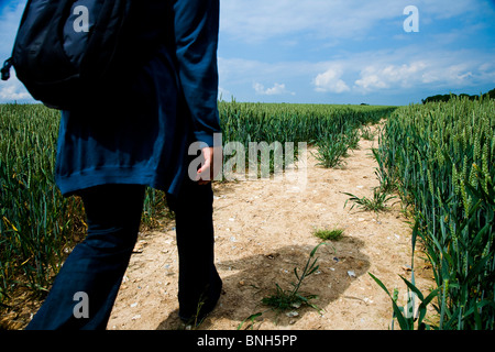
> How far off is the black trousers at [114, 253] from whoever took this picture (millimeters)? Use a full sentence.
The z-distance from the camera to the black trousers at [114, 253] is 1332 millimeters.
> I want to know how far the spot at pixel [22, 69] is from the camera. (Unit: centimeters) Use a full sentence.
The spot at pixel [22, 69] is at a depth of 114.6 centimeters.
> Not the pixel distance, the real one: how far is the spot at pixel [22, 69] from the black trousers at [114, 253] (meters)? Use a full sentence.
The real-world distance between the spot at pixel [22, 69] and the black trousers at [114, 253] is approximately 0.712 meters.
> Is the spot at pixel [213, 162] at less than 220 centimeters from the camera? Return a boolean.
true
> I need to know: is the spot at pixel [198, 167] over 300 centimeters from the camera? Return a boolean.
false
